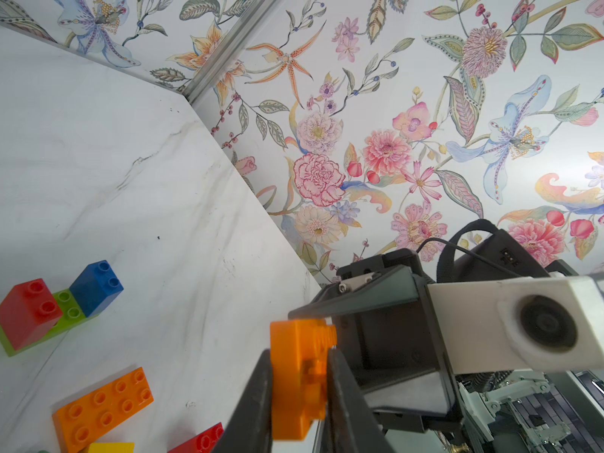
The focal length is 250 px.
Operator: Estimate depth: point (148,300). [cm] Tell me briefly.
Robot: The camera is separated from point (148,300) by 29.7 cm.
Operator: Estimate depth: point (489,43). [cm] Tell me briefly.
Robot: The camera is separated from point (489,43) by 56.1 cm.
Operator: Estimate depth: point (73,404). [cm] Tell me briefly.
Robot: The camera is separated from point (73,404) by 19.5 cm.
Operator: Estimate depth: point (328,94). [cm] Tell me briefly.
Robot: The camera is separated from point (328,94) by 66.9 cm.
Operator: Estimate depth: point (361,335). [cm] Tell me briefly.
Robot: The camera is separated from point (361,335) by 17.1 cm.
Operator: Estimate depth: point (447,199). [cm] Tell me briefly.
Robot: The camera is separated from point (447,199) by 64.6 cm.
